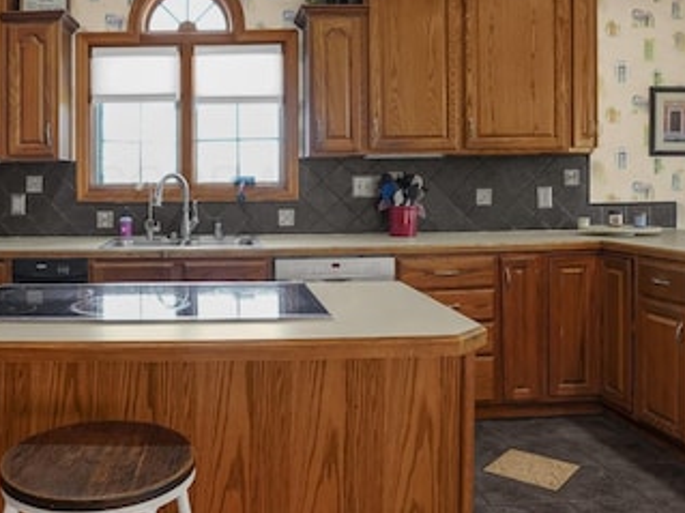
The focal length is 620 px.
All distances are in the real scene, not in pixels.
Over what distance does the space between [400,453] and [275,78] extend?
2682 millimetres

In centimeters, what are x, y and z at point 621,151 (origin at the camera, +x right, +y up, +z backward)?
(163, 66, -404)

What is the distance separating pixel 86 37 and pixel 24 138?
742 millimetres

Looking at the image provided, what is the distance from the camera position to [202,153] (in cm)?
360

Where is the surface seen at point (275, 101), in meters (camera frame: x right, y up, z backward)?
(-0.41, 0.94, -3.65)

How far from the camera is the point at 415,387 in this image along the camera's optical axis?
1.46m

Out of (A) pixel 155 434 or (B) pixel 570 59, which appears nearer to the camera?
(A) pixel 155 434

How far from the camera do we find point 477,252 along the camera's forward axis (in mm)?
3284

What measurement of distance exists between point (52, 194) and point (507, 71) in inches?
106

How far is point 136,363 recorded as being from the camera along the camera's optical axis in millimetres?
1346

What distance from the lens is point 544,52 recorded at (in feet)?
11.5

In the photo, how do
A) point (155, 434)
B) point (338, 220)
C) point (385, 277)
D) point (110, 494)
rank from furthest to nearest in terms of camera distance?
1. point (338, 220)
2. point (385, 277)
3. point (155, 434)
4. point (110, 494)

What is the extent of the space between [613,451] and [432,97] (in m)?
1.86

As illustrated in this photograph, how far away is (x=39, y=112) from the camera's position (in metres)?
3.06

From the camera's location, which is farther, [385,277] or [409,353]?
[385,277]

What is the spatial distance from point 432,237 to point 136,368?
7.90 feet

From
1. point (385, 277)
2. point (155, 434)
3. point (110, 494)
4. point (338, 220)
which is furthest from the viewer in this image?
point (338, 220)

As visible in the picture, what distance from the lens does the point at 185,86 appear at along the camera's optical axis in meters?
3.51

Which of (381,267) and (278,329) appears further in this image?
(381,267)

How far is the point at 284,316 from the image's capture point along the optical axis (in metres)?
1.47

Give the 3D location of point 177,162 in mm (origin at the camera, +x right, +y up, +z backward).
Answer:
(-997, 566, -3560)

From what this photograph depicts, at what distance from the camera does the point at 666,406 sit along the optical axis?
3.09 metres

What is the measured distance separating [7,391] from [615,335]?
115 inches
